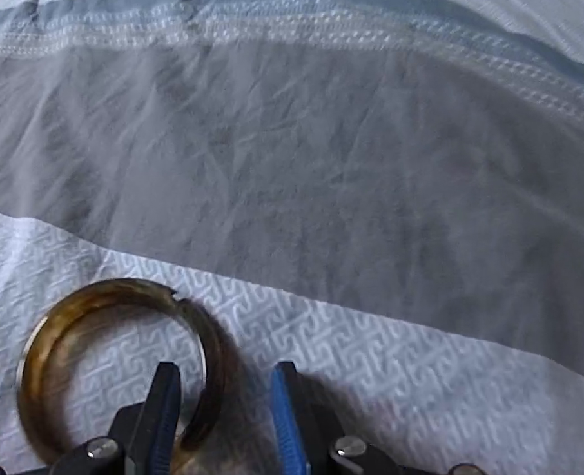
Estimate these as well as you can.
* **farther-by the surface at (307, 151) vs the surface at (350, 235):** 23 mm
